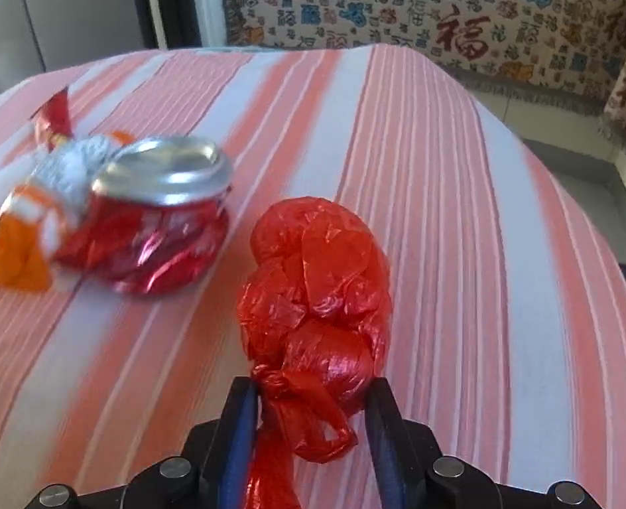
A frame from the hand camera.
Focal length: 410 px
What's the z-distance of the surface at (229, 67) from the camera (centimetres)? Around 31.2 cm.
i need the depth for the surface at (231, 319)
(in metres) I'd say 0.154 m.
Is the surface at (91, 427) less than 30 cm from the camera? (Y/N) Y
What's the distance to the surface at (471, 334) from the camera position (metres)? It's roughly 0.140 m from the lens.
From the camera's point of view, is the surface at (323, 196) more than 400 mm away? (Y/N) N
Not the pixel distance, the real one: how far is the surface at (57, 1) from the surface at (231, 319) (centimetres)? About 115.7 cm, straight-line.
